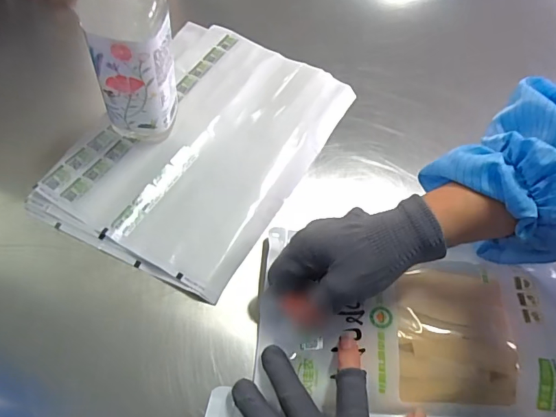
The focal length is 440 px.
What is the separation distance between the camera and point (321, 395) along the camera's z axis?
0.33 m

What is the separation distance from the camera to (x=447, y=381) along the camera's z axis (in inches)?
13.18

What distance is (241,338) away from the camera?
0.73 metres

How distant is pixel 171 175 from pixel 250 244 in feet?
0.34

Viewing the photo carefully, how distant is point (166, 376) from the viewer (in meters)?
0.67

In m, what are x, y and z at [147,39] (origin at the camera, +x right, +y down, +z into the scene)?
(-0.102, -0.131, 0.340)

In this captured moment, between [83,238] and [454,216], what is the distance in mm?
302

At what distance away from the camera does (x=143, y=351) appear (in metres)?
0.67

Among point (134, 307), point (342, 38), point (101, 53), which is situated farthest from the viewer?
point (342, 38)

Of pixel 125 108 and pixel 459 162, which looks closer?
pixel 459 162

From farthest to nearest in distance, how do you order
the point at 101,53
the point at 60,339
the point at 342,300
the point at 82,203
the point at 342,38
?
1. the point at 342,38
2. the point at 60,339
3. the point at 82,203
4. the point at 101,53
5. the point at 342,300

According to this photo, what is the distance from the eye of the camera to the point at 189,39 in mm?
517

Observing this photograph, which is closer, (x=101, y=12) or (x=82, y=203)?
(x=101, y=12)

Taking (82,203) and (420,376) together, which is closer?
(420,376)

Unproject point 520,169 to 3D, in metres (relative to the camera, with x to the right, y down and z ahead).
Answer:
(0.164, -0.027, 0.296)

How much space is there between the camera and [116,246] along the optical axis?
0.38 meters

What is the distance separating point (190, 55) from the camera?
19.92 inches

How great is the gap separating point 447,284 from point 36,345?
1.758 feet

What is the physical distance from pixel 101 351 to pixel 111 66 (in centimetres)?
45.0

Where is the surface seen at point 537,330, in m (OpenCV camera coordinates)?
(0.207, 0.098, 0.350)

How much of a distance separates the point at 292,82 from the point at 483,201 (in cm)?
26.5

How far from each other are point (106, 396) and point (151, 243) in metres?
0.35

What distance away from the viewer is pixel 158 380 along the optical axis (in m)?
0.66
